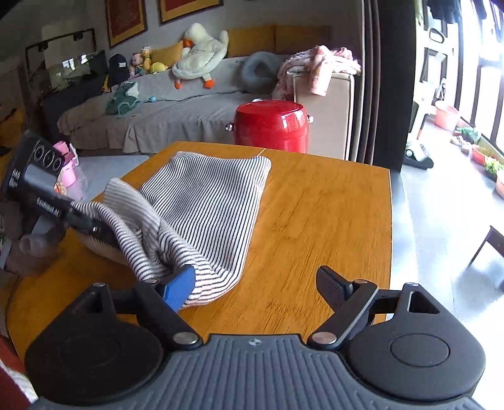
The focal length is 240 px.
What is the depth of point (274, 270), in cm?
25.2
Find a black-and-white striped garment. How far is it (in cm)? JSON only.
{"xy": [195, 214], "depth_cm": 29.1}
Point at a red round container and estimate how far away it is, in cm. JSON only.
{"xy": [266, 124], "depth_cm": 67.5}
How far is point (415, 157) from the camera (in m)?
1.463
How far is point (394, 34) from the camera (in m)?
0.821
